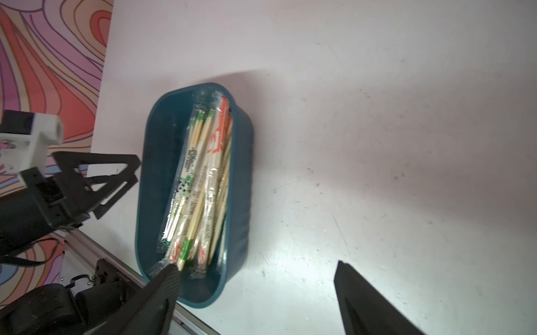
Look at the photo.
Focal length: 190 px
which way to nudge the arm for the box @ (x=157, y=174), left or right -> Looks like left.
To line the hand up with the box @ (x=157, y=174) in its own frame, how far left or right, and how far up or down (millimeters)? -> Go 169 mm to the left and 57 mm down.
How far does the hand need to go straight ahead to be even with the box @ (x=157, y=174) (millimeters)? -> Around 201 mm to go.
